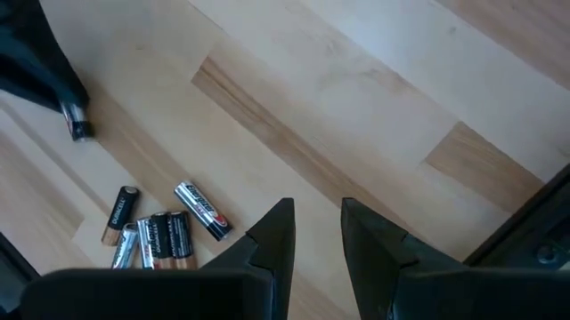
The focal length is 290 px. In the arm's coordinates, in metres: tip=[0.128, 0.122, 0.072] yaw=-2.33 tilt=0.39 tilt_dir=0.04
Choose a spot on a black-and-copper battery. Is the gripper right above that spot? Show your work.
Black-and-copper battery: at (127, 196)
Spot straight below the gripper: (341, 181)
Error right in the picture ≈ -0.157 m
Error up in the picture ≈ -0.018 m
Picture right, in the arm's axes = (cos(yaw), sin(yaw)) = (cos(-2.33), sin(-2.33)) = (-0.688, -0.725)
Picture up, in the arm's axes = (-sin(yaw), cos(yaw)) = (0.725, -0.688)
Move = error right * picture right + error up * picture up = -0.157 * (-0.688, -0.725) + (-0.018) * (0.725, -0.688) = (0.095, 0.126) m
Target = tip + move = (0.128, 0.122) + (0.095, 0.126) = (0.223, 0.248) m
Distance to move = sqrt(0.095^2 + 0.126^2) = 0.158 m
Lined up (within 0.02 m)? 0.158 >= 0.02, so no
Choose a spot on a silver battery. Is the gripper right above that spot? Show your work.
Silver battery: at (143, 222)
Spot straight below the gripper: (341, 181)
Error right in the picture ≈ -0.143 m
Error up in the picture ≈ -0.037 m
Picture right, in the arm's axes = (cos(yaw), sin(yaw)) = (cos(-2.33), sin(-2.33)) = (-0.688, -0.725)
Picture up, in the arm's axes = (-sin(yaw), cos(yaw)) = (0.725, -0.688)
Move = error right * picture right + error up * picture up = -0.143 * (-0.688, -0.725) + (-0.037) * (0.725, -0.688) = (0.072, 0.129) m
Target = tip + move = (0.128, 0.122) + (0.072, 0.129) = (0.200, 0.251) m
Distance to move = sqrt(0.072^2 + 0.129^2) = 0.148 m
Lined up (within 0.02 m)? 0.148 >= 0.02, so no
